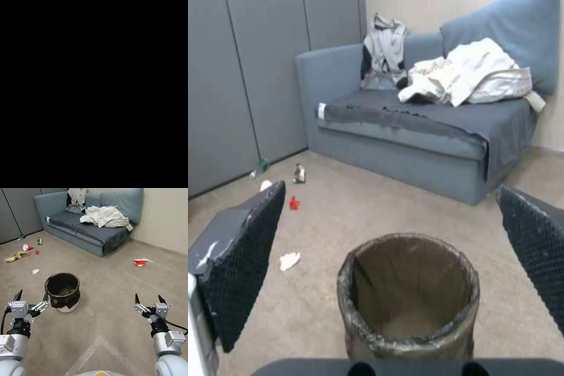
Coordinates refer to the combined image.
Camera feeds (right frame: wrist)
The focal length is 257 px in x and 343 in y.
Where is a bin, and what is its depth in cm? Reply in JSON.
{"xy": [409, 297], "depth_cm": 61.1}
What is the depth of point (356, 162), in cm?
164.0
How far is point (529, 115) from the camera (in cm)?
126.0
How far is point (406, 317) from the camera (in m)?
0.622
